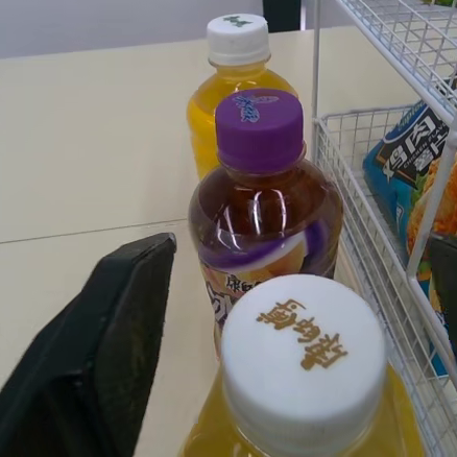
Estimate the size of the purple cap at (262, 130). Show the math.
True size ≈ 2.8 cm
Edges: (218, 132), (303, 129)
Size in pixels = √((303 − 218)² + (132 − 129)²) = 85 px
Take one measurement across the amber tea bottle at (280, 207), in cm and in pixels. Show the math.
True size ≈ 5.7 cm
Edges: (190, 228), (338, 195)
Size in pixels = √((338 − 190)² + (228 − 195)²) = 152 px
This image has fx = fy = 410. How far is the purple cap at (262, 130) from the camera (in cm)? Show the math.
Depth = focal length × true size / size in pixels = 410 × 2.8 / 85 = 13.5 cm
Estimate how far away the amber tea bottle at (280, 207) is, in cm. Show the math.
Depth = focal length × true size / size in pixels = 410 × 5.7 / 152 = 15.4 cm
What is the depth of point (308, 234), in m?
0.14
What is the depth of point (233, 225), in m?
0.14
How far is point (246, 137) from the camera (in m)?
0.13
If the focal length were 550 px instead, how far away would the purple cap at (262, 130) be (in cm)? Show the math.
Depth = focal length × true size / size in pixels = 550 × 2.8 / 85 = 18.1 cm
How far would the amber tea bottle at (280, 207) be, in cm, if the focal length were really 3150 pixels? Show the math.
Depth = focal length × true size / size in pixels = 3150 × 5.7 / 152 = 118.1 cm
